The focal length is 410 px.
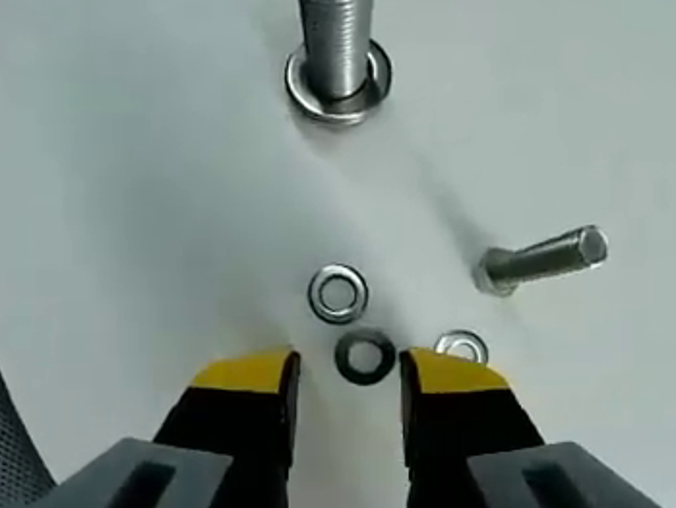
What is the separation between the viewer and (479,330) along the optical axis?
143 millimetres

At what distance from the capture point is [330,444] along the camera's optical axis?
13.8cm

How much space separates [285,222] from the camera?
0.145m

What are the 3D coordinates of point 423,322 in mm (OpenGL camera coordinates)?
(30, -25, -143)

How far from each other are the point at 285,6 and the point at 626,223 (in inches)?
7.14

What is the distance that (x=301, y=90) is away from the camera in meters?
0.135

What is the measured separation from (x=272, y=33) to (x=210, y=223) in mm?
85

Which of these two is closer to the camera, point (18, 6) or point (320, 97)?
point (320, 97)

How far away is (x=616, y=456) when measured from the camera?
0.137m

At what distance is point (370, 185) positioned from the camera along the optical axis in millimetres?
147

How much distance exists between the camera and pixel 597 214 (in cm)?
14.7

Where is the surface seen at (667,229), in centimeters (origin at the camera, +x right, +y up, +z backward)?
(15.6, 0.2, -14.7)

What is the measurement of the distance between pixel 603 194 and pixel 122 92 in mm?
215

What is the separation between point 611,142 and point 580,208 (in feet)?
0.128

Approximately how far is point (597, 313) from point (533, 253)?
7.1 cm

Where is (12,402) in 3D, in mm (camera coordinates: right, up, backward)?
(-146, -79, -135)

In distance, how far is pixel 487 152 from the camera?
14.9 centimetres

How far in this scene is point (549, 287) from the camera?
0.474ft

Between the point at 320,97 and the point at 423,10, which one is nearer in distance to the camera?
the point at 320,97

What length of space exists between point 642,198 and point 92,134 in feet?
0.816
